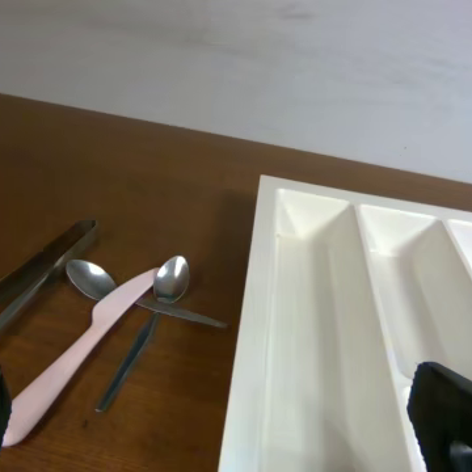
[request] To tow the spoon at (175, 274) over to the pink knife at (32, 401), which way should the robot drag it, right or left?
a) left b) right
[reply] a
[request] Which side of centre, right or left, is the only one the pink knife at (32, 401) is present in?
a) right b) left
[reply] b
